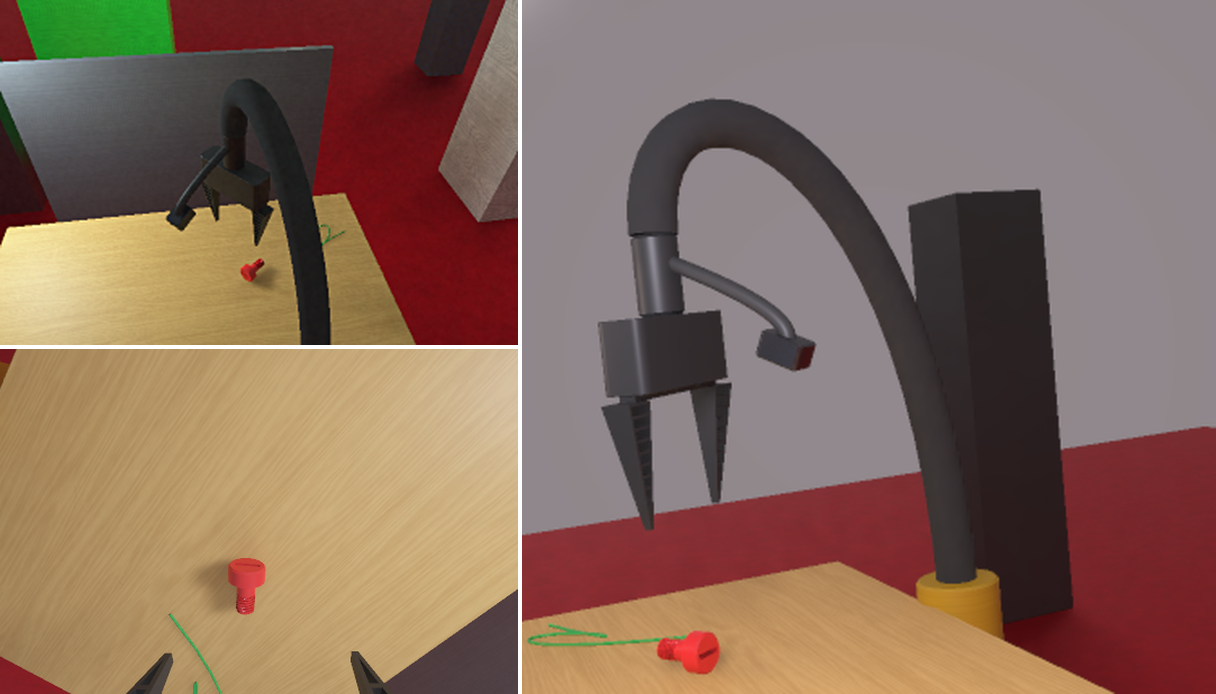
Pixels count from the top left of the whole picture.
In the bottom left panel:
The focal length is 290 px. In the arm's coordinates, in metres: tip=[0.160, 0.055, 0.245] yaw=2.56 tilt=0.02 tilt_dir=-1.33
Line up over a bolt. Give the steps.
Bolt: pixel (247, 580)
Going straight down, the gripper lands at: (269, 554)
Error right in the picture ≈ -0.021 m
Error up in the picture ≈ -0.010 m
Picture right, in the arm's axes = (cos(yaw), sin(yaw)) = (cos(2.56), sin(2.56)) = (-0.836, 0.549)
Picture up, in the arm's axes = (-sin(yaw), cos(yaw)) = (-0.549, -0.836)
Move = error right * picture right + error up * picture up = -0.021 * (-0.836, 0.549) + (-0.010) * (-0.549, -0.836) = (0.023, -0.003) m
Target = tip + move = (0.160, 0.055) + (0.023, -0.003) = (0.183, 0.052) m
Distance to move = sqrt(0.023^2 + (-0.003)^2) = 0.023 m
Lined up already (within 0.02 m)? 0.023 >= 0.02, so no
